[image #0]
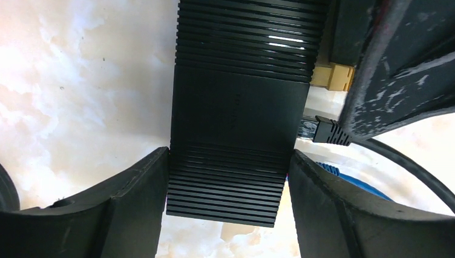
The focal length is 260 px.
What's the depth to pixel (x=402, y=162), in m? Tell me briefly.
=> The camera is 0.160 m from pixel (x=402, y=162).
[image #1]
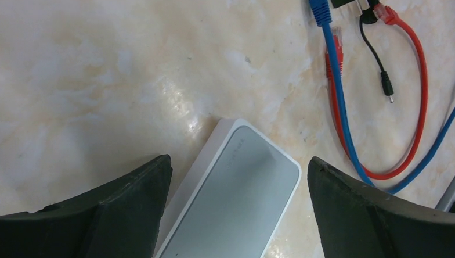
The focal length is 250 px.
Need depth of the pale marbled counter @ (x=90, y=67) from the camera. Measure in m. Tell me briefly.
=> Around 0.134 m.
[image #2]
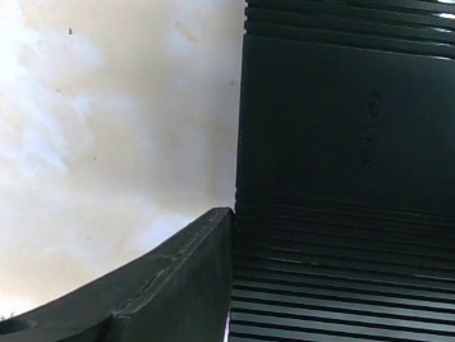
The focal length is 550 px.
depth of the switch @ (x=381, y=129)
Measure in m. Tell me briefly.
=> Approximately 0.125 m.
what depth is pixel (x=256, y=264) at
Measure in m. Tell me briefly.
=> Around 0.145 m.
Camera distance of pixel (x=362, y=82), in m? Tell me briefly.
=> Its depth is about 0.122 m.
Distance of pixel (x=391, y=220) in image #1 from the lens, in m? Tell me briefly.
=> About 0.065 m.
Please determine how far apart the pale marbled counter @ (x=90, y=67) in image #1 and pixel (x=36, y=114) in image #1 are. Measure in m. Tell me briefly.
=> About 0.034 m.
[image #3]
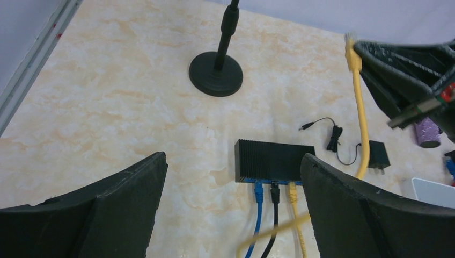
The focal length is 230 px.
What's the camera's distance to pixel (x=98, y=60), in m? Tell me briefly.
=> I'd say 0.428 m.
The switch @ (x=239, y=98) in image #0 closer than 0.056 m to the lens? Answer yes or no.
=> no
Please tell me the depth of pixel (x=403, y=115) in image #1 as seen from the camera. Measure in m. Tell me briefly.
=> Somewhere near 0.283 m.
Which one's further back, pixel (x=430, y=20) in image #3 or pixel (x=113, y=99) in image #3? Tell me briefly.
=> Pixel (x=430, y=20) in image #3 is more distant.
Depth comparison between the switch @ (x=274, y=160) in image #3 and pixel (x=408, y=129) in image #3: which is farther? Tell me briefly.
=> It's pixel (x=408, y=129) in image #3.
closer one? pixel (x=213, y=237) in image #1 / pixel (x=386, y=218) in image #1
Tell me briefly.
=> Going with pixel (x=386, y=218) in image #1.
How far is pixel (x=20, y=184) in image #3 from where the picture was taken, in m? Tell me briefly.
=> That's 0.304 m.
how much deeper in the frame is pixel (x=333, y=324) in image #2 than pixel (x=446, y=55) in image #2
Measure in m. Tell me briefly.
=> Pixel (x=333, y=324) in image #2 is farther by 0.030 m.
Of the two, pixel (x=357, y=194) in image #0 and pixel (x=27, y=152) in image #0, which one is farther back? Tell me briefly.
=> Pixel (x=27, y=152) in image #0 is the farther one.
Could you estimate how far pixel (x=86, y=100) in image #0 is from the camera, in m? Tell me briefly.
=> Close to 0.156 m.
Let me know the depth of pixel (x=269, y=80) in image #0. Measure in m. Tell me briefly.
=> Somewhere near 0.122 m.
